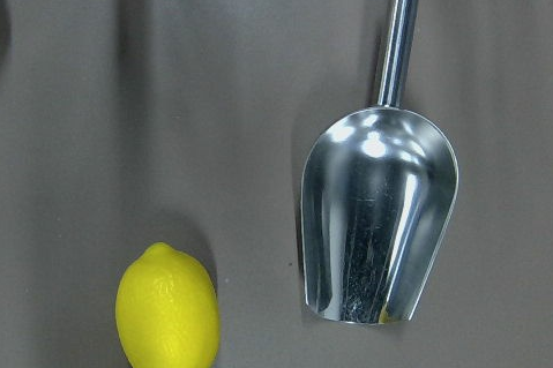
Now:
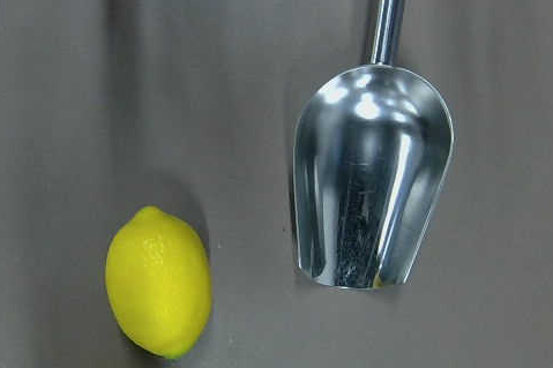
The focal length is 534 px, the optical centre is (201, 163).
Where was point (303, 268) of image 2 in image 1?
[309, 303]
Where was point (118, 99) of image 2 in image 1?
[128, 134]
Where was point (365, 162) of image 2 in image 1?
[371, 198]
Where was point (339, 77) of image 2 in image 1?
[347, 118]
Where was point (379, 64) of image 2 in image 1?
[386, 105]
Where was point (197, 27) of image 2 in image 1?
[207, 63]
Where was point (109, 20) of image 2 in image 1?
[119, 55]
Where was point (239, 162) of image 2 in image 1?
[247, 196]
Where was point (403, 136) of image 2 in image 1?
[409, 175]
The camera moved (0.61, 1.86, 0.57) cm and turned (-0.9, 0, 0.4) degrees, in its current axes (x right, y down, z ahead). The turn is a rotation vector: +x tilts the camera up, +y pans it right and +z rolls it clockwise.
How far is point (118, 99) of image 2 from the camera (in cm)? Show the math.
Same point in image 1: (128, 134)
Lens distortion: small
With the camera's turn undone = (128, 134) rotated by (0.9, 0, -0.4) degrees = (128, 126)
Parallax in y = 126 - 99 = 27 px
Pixels from centre = 126 - 163 = -37 px
Depth = (focal length × move down - pixels from centre × move ahead) / parallax = (534 × 1.86 - (-37) × 0.57) / 27 = (993.24 - (-21.09)) / 27 = 1014.33 / 27 = 37.6 cm
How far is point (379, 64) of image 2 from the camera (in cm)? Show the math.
Same point in image 1: (386, 105)
Lens distortion: small
With the camera's turn undone = (386, 105) rotated by (0.9, 0, -0.4) degrees = (386, 95)
Parallax in y = 95 - 64 = 31 px
Pixels from centre = 95 - 163 = -68 px
Depth = (focal length × move down - pixels from centre × move ahead) / parallax = (534 × 1.86 - (-68) × 0.57) / 31 = (993.24 - (-38.76)) / 31 = 1032 / 31 = 33.3 cm
